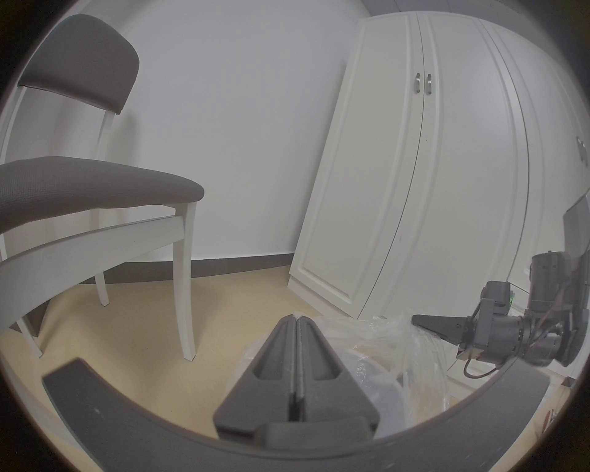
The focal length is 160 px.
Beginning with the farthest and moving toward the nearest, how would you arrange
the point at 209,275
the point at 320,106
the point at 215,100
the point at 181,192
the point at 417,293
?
the point at 320,106 → the point at 209,275 → the point at 215,100 → the point at 417,293 → the point at 181,192

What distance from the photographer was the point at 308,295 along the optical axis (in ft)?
2.411

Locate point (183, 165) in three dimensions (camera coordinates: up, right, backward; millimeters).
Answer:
(263, -409, -484)

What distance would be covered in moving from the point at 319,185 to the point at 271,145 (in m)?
0.307

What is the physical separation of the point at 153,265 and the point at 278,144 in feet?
2.580

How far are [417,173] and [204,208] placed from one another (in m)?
0.799

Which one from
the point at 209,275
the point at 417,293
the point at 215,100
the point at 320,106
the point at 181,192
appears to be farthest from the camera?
the point at 320,106

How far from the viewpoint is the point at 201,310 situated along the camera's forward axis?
0.494 meters

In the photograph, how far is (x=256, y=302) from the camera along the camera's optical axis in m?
0.647

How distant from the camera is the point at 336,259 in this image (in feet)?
2.062

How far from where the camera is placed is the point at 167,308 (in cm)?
43.5

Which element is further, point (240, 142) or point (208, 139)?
point (240, 142)

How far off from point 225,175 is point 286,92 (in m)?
0.523

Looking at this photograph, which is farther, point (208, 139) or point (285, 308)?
point (285, 308)

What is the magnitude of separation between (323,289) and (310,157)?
2.439ft

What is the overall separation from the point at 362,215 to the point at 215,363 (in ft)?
2.171

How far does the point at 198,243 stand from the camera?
63.0 centimetres

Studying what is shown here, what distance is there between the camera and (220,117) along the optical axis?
0.499 metres

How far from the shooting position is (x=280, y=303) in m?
0.682

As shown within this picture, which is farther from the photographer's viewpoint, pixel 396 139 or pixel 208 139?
pixel 208 139

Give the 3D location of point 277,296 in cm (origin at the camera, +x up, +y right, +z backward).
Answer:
(-28.8, -8.2, -72.9)

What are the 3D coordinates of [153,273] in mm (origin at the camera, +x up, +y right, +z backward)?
(-154, -584, -512)

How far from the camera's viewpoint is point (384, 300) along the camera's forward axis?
0.488 meters
